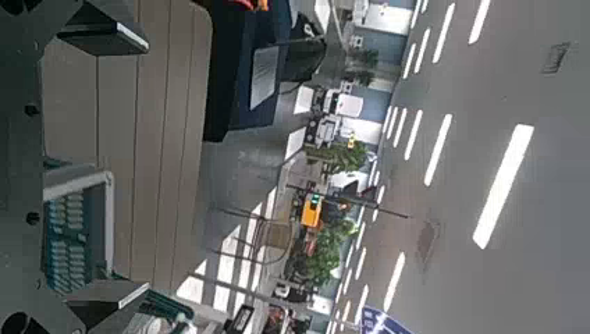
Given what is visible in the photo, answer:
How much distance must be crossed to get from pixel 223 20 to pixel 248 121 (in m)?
0.383

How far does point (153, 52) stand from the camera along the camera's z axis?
0.553m

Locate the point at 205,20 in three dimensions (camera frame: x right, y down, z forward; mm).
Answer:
(-211, -347, 691)

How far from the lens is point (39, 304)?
9.7 centimetres

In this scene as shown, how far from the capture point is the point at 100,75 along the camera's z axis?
0.458 m

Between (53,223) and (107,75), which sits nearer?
(53,223)

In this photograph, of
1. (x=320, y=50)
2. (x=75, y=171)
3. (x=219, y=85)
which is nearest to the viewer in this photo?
(x=75, y=171)

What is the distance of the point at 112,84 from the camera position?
480 millimetres

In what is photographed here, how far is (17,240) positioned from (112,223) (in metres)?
0.274

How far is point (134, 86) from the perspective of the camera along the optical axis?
52.8 centimetres

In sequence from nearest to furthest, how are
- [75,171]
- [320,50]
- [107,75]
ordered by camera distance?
[75,171] < [107,75] < [320,50]

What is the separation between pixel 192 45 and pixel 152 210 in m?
0.377

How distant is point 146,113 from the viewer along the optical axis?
1.880 ft

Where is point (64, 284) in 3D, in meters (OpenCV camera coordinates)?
(-0.278, 0.137, 0.358)

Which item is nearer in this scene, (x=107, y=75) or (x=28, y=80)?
(x=28, y=80)

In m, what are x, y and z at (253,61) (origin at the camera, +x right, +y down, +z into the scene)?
(-0.153, -0.389, 1.075)

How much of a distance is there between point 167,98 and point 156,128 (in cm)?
6.9

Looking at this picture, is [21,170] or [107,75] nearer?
[21,170]

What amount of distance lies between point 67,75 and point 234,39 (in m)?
0.630

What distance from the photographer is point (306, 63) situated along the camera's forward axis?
83.03 inches

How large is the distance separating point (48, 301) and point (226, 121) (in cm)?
97.0

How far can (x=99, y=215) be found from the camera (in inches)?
12.68

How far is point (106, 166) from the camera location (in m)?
0.505
